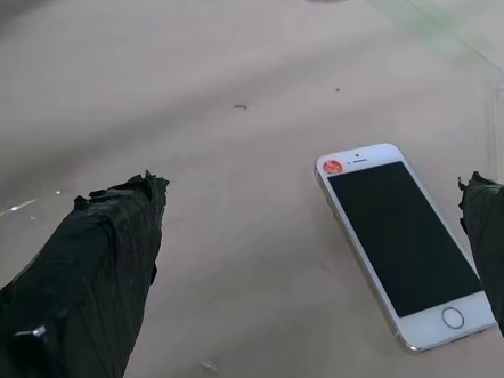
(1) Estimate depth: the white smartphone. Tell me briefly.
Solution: Looks like 210 mm.
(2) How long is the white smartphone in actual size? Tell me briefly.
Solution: around 113 mm
